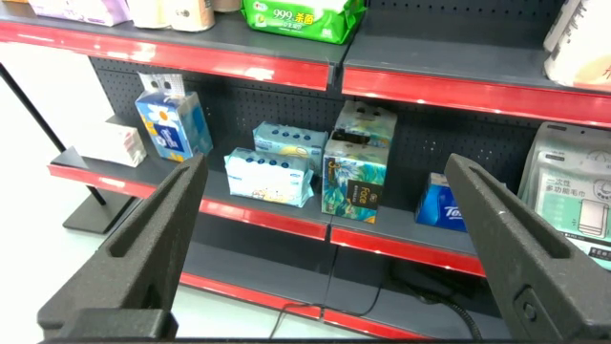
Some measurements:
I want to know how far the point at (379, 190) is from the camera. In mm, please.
657 millimetres
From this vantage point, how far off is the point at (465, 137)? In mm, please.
793 millimetres
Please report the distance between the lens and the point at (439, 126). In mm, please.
794 millimetres
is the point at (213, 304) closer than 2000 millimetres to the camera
Yes
